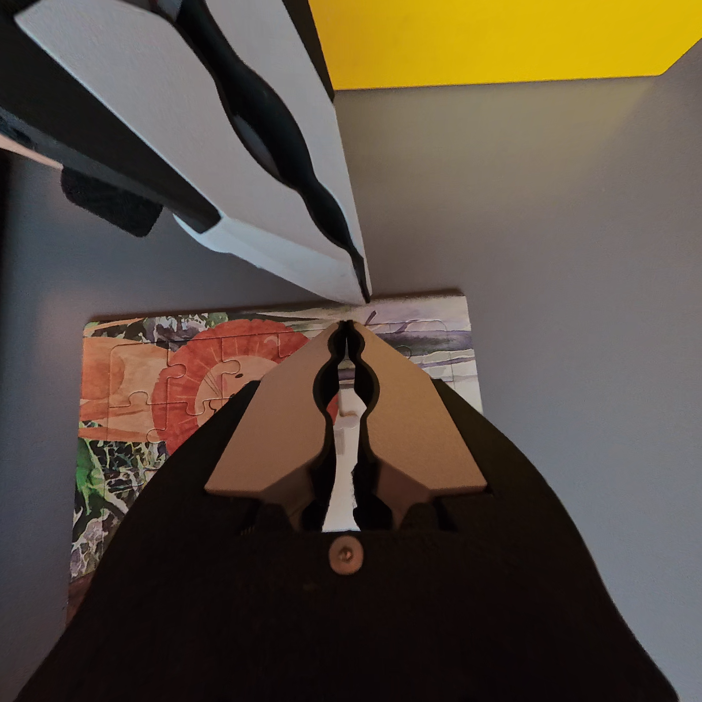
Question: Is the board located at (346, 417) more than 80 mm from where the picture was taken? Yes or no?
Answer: yes

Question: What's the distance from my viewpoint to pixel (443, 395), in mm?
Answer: 90 mm

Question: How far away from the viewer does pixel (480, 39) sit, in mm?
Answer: 160 mm

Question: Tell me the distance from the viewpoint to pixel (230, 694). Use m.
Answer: 0.037 m

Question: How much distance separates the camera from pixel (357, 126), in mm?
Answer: 185 mm

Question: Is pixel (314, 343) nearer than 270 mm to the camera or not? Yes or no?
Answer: yes

